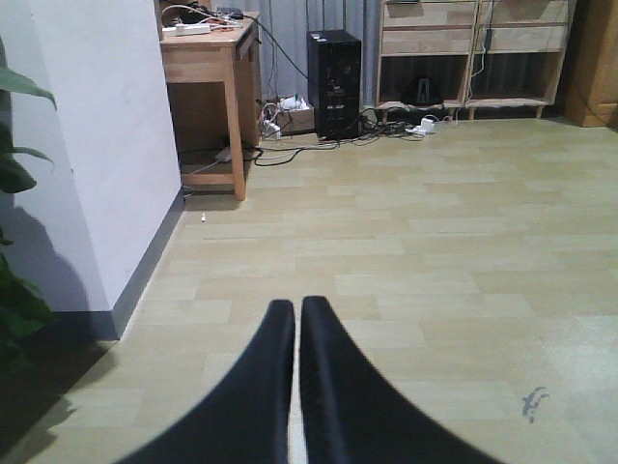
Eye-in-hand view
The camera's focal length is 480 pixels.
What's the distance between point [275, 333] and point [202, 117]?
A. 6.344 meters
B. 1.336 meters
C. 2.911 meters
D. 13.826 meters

C. 2.911 meters

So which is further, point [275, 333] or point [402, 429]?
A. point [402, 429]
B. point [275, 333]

B. point [275, 333]

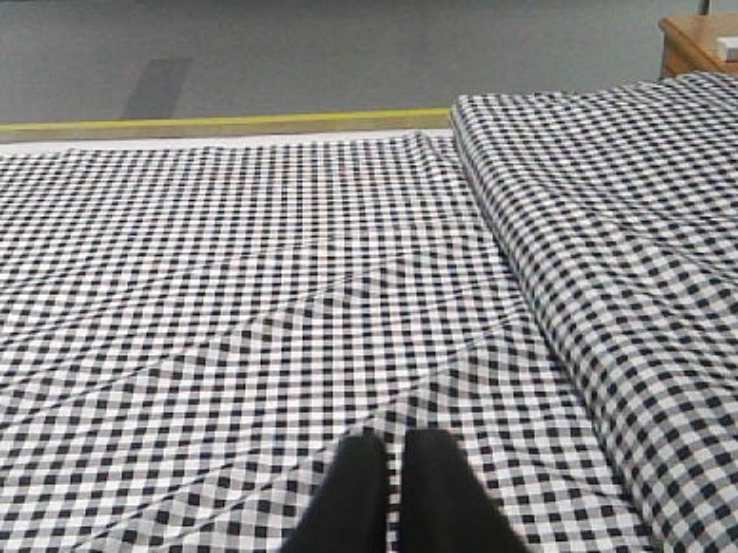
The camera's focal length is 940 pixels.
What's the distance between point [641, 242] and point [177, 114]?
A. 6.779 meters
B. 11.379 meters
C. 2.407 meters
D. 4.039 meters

C. 2.407 meters

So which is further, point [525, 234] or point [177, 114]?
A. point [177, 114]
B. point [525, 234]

A. point [177, 114]

